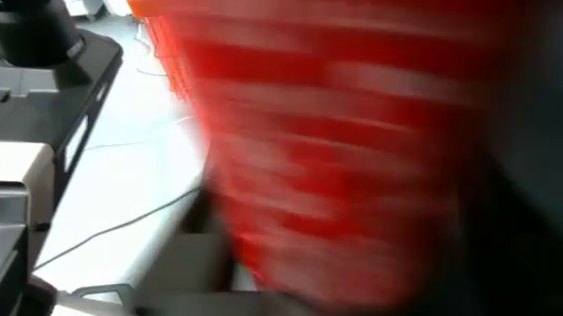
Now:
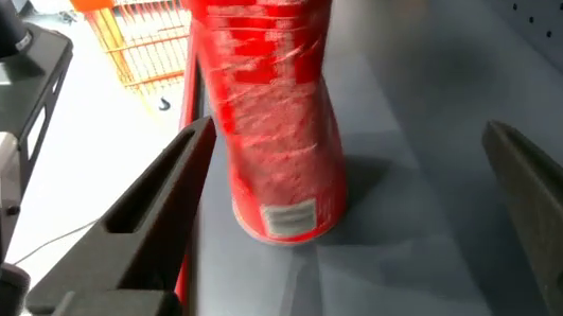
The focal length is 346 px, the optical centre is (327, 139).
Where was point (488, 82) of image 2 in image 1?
out of view
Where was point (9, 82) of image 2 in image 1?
[56, 90]
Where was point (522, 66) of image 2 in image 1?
out of view
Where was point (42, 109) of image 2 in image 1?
[85, 119]
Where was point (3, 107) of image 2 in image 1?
[47, 116]
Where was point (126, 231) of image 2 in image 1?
on the gripper
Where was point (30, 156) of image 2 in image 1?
[67, 168]
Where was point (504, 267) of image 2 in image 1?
out of view
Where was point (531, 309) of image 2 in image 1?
out of view
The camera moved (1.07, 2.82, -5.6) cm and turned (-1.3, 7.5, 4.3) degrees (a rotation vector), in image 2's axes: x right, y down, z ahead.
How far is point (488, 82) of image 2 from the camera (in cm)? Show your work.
Match in image 1: out of view, so can't triangulate
Depth by eye ~ 29.1 cm
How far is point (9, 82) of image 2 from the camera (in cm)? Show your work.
Match in image 1: (56, 90)
Lens distortion: too large to triangulate
Depth by eye ~ 41.7 cm
